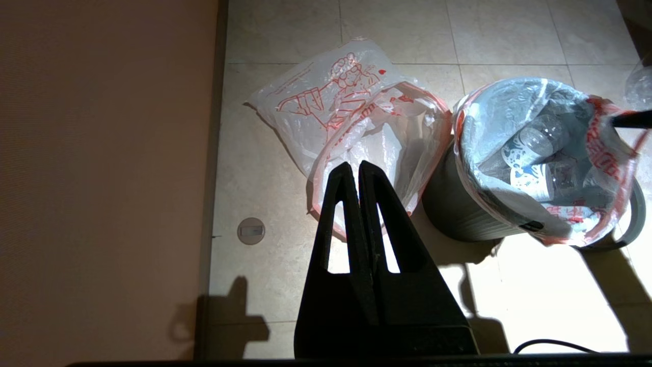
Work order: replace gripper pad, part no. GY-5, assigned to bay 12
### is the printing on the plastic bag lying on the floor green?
No, the printing on that bag is red.

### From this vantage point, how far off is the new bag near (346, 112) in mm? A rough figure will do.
I'd say 787 millimetres.

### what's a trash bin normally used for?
It's for collecting rubbish until it's taken out.

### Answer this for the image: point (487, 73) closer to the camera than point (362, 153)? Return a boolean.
false

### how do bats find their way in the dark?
Most bats use echolocation, making calls and listening for the echoes.

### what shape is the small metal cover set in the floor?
round

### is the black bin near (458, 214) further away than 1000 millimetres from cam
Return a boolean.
false

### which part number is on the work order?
GY-5

